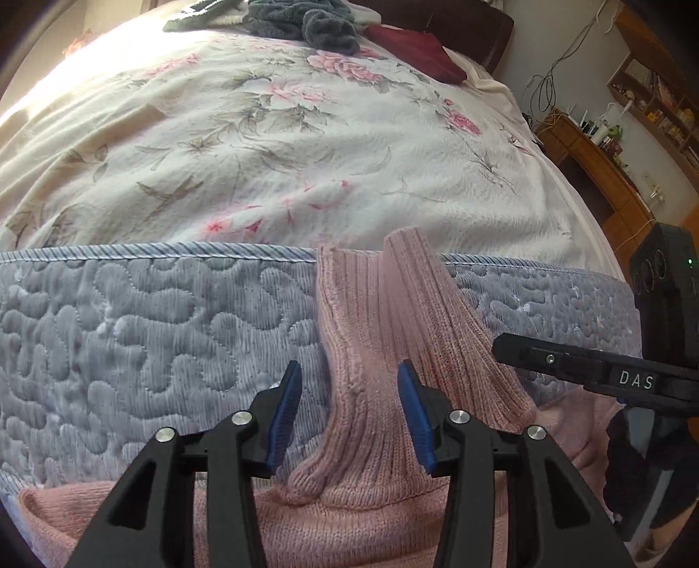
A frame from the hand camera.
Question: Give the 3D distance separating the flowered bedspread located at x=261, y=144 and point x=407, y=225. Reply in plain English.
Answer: Measured in 3D, the distance from the flowered bedspread located at x=261, y=144 to point x=407, y=225 is 5.6 inches.

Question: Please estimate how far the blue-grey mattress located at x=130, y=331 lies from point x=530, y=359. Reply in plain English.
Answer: The distance separating the blue-grey mattress located at x=130, y=331 and point x=530, y=359 is roughly 8.7 inches.

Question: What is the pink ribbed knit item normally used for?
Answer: Wearing to keep warm

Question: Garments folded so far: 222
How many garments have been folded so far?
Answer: 222 garments

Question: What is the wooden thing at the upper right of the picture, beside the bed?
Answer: It is a brown wooden desk with small items on top.

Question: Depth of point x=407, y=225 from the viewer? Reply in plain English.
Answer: The distance from the camera to point x=407, y=225 is 8.1 inches.

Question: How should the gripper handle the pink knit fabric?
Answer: Pinch a fold of it gently and lift slowly so the knit doesn't snag or stretch.

